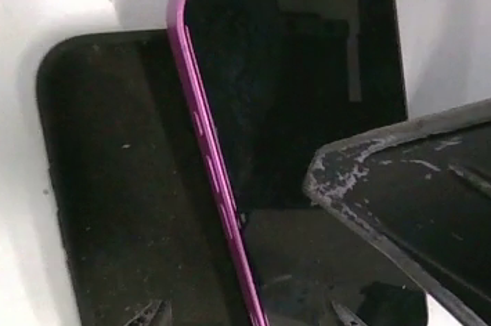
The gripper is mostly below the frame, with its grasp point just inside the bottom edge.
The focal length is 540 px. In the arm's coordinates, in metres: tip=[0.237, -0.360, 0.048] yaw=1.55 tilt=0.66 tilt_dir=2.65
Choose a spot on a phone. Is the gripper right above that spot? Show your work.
Phone: at (285, 35)
Where the gripper would land: (211, 276)
Gap right in the picture ≈ 0.021 m
Gap up in the picture ≈ 0.072 m
Picture right, in the arm's axes = (cos(yaw), sin(yaw)) = (cos(1.55), sin(1.55)) = (0.021, 1.000)
Picture up, in the arm's axes = (-sin(yaw), cos(yaw)) = (-1.000, 0.021)
Move = gap right × picture right + gap up × picture up = 0.021 × (0.021, 1.000) + 0.072 × (-1.000, 0.021) = (-0.072, 0.023) m
Goal = tip + move = (0.237, -0.360) + (-0.072, 0.023) = (0.165, -0.337) m
Distance to move = √((-0.072)² + 0.023²) = 0.076 m
Lined up (within 0.02 m)? 0.076 ≥ 0.02, so no
